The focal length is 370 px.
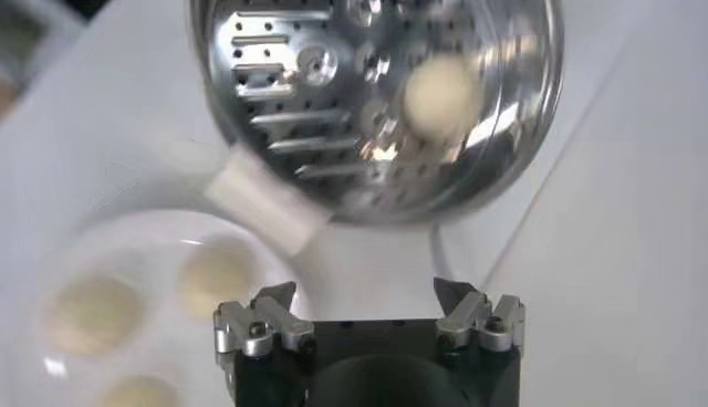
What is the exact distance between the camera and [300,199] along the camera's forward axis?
0.264 meters

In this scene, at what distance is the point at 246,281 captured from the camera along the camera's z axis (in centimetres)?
44.2

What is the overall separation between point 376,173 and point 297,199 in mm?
96

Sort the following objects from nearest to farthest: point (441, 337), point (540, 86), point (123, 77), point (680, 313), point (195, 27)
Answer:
point (441, 337) → point (195, 27) → point (540, 86) → point (123, 77) → point (680, 313)

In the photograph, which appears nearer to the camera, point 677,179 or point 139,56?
point 139,56

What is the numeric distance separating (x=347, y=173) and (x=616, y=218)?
52.6cm

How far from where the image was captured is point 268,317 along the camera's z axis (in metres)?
0.167

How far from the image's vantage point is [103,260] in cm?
39.5

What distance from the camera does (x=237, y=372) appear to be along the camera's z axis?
0.137 m

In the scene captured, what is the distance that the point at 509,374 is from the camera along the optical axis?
5.46 inches

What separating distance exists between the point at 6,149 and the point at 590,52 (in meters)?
0.802

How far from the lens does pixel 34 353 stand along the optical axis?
0.380 metres

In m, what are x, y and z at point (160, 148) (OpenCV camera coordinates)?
(-0.228, -0.071, 0.422)

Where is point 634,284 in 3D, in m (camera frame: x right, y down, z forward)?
(0.476, 0.128, 0.618)

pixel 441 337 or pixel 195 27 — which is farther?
pixel 195 27

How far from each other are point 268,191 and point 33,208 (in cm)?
31.2

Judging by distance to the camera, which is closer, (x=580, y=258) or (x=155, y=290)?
(x=155, y=290)

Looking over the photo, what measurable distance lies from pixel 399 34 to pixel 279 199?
19.8 centimetres

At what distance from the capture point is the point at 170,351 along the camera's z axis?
1.390 ft

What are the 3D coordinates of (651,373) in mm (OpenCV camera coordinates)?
(513, 285, 629)

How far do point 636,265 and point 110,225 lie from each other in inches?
30.85

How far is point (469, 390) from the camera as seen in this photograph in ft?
0.421

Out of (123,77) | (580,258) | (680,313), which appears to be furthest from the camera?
(680,313)
